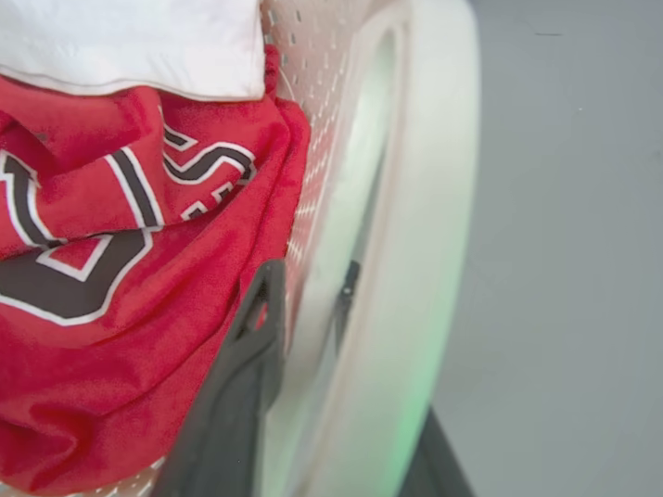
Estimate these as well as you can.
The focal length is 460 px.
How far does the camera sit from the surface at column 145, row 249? Looks like 16.7 centimeters.
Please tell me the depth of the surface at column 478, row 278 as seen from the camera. The depth is 34.9 centimeters.
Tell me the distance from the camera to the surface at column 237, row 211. The depth is 17.4 centimeters.
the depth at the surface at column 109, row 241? The depth is 16.4 centimeters.
